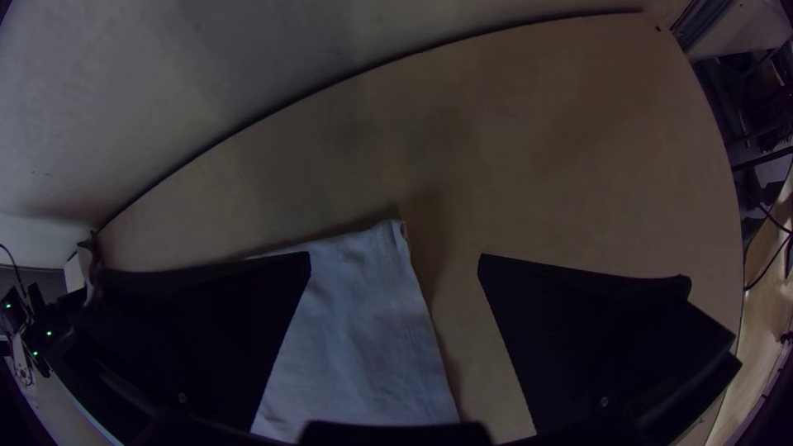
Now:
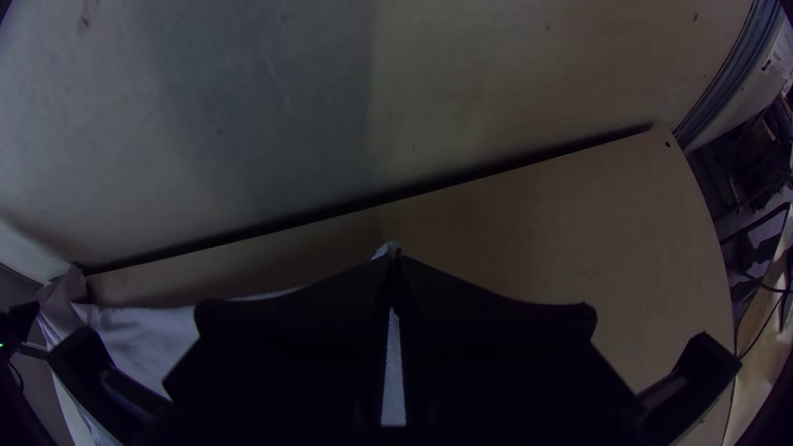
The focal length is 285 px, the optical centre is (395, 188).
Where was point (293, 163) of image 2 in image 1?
[267, 44]
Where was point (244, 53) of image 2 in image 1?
out of view
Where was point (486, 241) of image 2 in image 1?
[463, 99]
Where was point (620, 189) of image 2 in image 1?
[607, 59]
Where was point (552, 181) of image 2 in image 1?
[529, 45]
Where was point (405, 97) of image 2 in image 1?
out of view
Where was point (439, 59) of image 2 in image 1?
out of view
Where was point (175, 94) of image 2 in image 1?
[155, 2]
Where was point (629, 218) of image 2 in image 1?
[619, 88]
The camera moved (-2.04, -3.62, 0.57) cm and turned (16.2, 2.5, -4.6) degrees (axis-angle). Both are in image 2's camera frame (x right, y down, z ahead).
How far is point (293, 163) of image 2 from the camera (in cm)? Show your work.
In image 1: (267, 44)
Lens distortion: too large to triangulate
Estimated depth ≈ 15.5 cm
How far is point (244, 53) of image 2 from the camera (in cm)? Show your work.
In image 1: out of view, so can't triangulate
Estimated depth ≈ 8.8 cm
